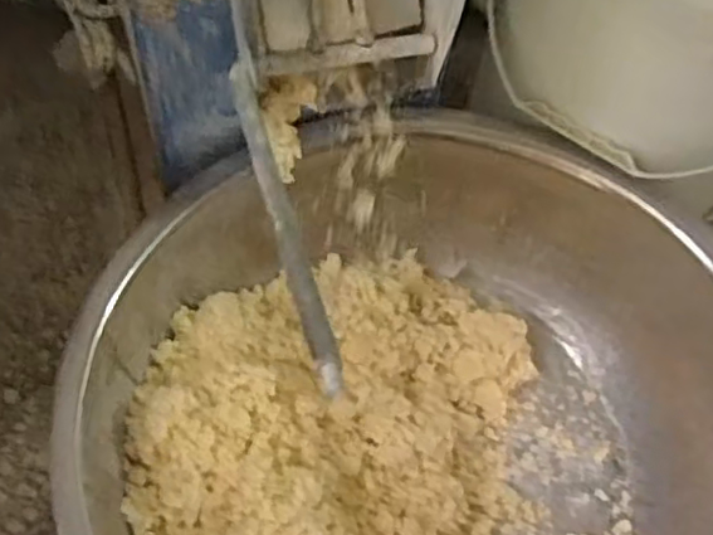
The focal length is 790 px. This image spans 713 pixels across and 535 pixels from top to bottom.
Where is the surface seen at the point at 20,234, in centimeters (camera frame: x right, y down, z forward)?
(-35.4, -3.4, 80.0)

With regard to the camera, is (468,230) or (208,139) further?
(468,230)

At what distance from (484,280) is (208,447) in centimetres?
34.1

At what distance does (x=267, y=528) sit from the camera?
557 mm

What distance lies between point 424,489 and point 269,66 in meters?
0.372

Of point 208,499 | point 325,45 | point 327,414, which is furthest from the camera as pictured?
point 327,414

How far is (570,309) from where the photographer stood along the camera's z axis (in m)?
0.774

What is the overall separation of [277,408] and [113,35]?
1.073 feet

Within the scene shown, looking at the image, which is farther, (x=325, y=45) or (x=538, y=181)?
(x=538, y=181)

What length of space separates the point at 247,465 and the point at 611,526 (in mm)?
336

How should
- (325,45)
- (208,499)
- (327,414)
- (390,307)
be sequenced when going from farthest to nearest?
1. (390,307)
2. (327,414)
3. (208,499)
4. (325,45)

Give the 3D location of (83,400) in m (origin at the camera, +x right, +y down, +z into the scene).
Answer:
(-0.205, 0.100, 0.564)

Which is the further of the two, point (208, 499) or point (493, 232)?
point (493, 232)

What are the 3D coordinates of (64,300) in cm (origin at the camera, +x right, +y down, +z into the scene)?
(-29.3, 3.3, 76.2)

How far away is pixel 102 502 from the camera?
54.6cm

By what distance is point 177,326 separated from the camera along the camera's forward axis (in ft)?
2.241

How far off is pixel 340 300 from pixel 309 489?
0.642 ft

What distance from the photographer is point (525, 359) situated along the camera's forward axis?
73.5cm

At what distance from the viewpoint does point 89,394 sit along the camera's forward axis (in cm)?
57.2

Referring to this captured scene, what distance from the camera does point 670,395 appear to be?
72.7cm

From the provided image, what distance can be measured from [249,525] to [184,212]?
0.255 metres

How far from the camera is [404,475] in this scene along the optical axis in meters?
0.670

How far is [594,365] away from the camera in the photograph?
765mm
